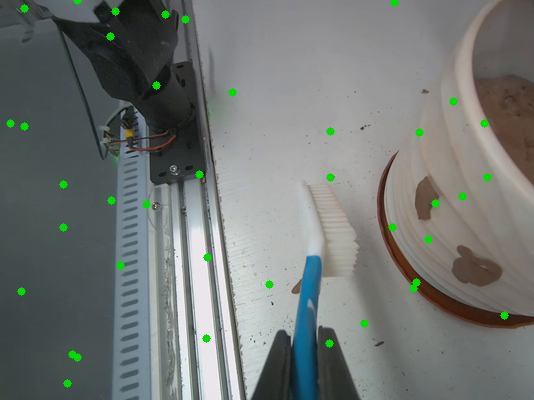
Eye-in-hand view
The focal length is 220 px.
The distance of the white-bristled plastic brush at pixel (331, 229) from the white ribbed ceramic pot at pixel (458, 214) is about 75 millimetres.
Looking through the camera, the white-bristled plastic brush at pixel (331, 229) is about 133 millimetres away.
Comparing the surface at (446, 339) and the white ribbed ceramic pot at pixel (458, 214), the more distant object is the surface at (446, 339).
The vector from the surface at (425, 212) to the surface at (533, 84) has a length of 142 millimetres.
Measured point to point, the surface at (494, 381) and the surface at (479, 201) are 210 millimetres apart.
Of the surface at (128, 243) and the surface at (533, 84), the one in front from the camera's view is the surface at (533, 84).
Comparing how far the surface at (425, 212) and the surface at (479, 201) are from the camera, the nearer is the surface at (479, 201).
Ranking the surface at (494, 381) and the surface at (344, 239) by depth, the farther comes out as the surface at (494, 381).
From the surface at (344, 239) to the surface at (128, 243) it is 257 millimetres.
